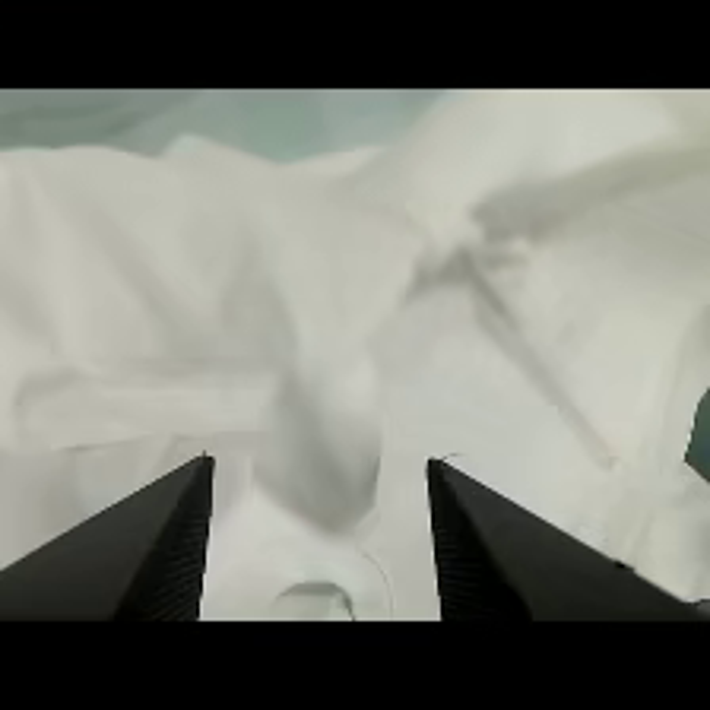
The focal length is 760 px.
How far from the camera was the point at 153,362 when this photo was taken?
27.8cm

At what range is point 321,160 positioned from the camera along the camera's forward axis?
11.97 inches

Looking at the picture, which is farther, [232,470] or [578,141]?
[578,141]

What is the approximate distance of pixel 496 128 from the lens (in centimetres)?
35.9

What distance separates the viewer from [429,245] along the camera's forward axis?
34.6 centimetres

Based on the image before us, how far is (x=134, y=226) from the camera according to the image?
263mm

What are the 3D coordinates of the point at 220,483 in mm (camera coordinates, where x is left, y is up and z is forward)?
(44, -47, 305)

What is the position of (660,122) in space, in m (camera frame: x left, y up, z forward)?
(-0.186, 0.138, 0.428)

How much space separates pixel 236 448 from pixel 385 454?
8.0cm

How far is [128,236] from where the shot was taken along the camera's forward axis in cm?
26.3

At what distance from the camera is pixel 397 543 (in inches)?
14.61

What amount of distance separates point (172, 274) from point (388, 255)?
102 mm

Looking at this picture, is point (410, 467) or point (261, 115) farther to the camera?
point (410, 467)

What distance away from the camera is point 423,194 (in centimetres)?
34.0

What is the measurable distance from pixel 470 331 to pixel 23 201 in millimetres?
213

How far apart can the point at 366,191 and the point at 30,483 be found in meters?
0.17

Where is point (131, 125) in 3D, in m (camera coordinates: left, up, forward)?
(0.067, 0.081, 0.256)

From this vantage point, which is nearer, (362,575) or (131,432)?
(131,432)

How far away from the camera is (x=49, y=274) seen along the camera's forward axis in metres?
0.25

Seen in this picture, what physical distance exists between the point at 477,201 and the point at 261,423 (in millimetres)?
149
